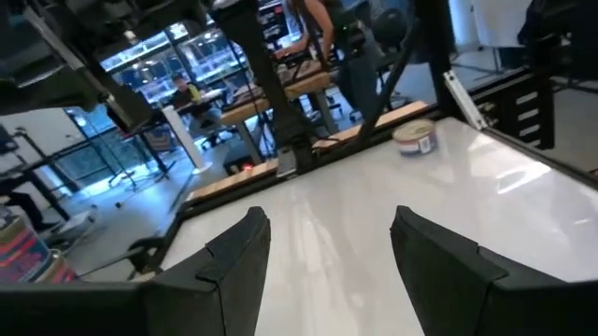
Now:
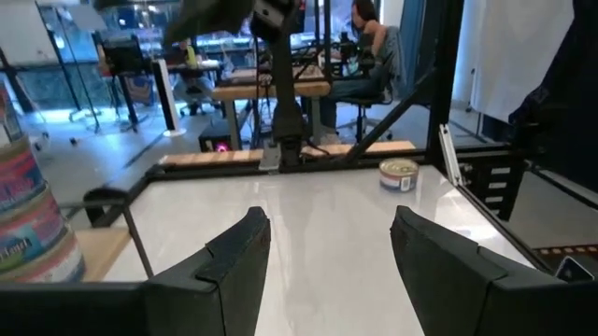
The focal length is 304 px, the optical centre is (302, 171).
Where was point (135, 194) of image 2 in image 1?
[171, 236]
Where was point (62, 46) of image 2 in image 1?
[83, 124]
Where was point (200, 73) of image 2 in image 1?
[207, 105]
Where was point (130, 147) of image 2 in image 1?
[168, 194]
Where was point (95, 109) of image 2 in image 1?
[128, 170]
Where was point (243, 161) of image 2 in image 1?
[261, 175]
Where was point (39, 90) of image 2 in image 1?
[78, 169]
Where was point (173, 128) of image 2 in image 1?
[196, 165]
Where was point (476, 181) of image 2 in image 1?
[502, 118]
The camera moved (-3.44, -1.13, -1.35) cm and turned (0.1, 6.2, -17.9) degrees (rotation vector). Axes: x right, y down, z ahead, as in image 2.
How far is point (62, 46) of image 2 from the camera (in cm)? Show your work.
In image 1: (83, 124)
Lens distortion: small
With the camera's turn undone = (83, 124) rotated by (-0.1, -6.2, 17.9) degrees = (58, 44)
Shift in x = 58 − 62 = -4 px, too small to triangulate
Estimated depth ≈ 388.6 cm
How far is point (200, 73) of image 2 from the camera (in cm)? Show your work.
In image 1: (207, 105)
Lens distortion: small
With the camera's turn undone = (207, 105) rotated by (-0.1, -6.2, 17.9) degrees = (196, 71)
Shift in x = 196 − 200 = -4 px, too small to triangulate
Estimated depth ≈ 366.2 cm
